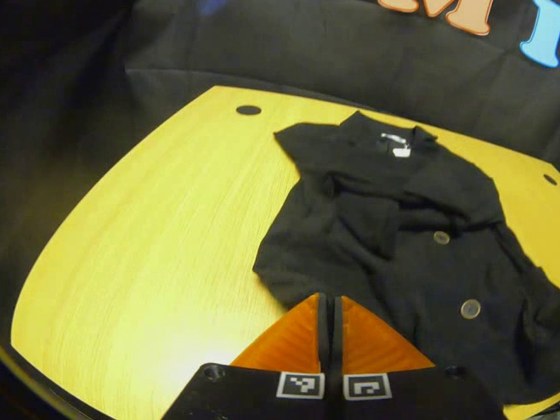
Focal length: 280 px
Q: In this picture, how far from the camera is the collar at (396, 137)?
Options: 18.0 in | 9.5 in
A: 18.0 in
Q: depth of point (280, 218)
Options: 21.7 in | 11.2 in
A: 11.2 in
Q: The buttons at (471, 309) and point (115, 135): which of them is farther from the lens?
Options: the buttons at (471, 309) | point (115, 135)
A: point (115, 135)
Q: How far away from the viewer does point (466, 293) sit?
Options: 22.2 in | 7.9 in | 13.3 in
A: 7.9 in
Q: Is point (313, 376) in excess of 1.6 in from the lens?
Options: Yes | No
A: Yes
